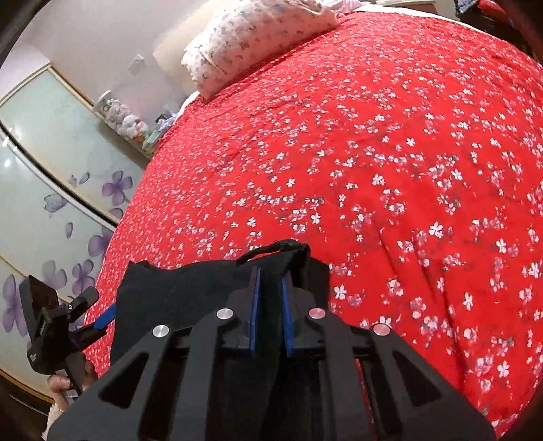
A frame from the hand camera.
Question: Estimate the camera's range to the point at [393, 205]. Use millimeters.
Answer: Looking through the camera, the point at [393, 205] is about 134mm away.

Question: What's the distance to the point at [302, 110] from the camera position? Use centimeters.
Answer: The z-distance from the camera to the point at [302, 110] is 28cm.

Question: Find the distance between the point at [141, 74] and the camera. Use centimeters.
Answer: Seen from the camera, the point at [141, 74] lies at a depth of 120cm.

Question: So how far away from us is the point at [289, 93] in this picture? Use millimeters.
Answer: The point at [289, 93] appears at a camera distance of 358mm.

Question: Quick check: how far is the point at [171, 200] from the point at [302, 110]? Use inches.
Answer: Measured in 3D, the distance from the point at [171, 200] to the point at [302, 110] is 12in.

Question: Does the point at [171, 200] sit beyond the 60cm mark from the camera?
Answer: no

